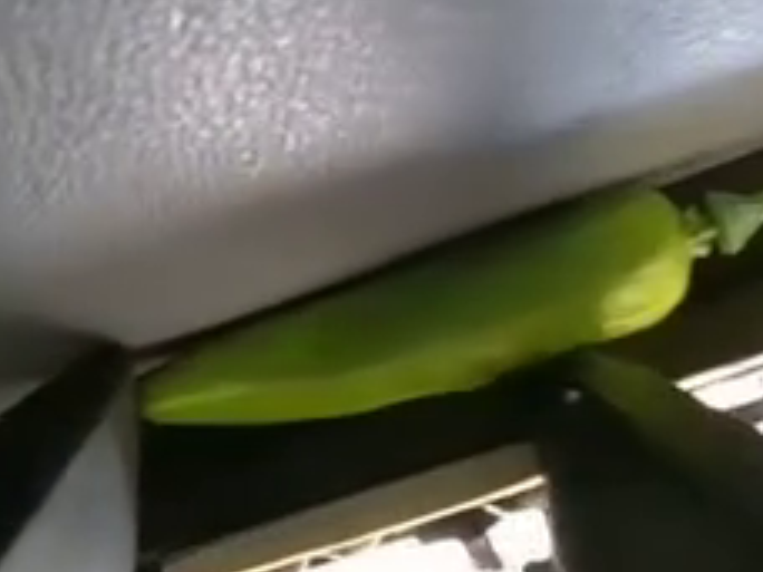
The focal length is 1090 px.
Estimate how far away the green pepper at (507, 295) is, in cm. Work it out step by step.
Physical size ≈ 1.4 cm
Opposite edges: (485, 232), (530, 361)
Apparent size = √((530 - 485)² + (361 - 232)²) = 137 px
Depth = focal length · physical size / apparent size = 1090 · 1.4 / 137 = 11.1 cm
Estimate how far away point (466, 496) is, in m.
0.116
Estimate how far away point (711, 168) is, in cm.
11.5
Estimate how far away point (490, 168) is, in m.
0.093
